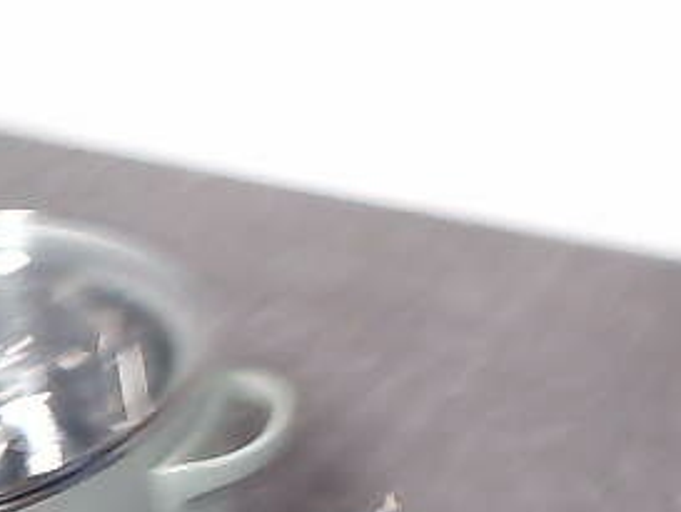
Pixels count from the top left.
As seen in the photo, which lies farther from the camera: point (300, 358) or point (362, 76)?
point (362, 76)
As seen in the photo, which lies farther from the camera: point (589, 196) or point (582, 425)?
point (589, 196)
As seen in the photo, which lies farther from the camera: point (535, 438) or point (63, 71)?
point (63, 71)
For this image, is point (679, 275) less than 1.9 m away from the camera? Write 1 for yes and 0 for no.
1
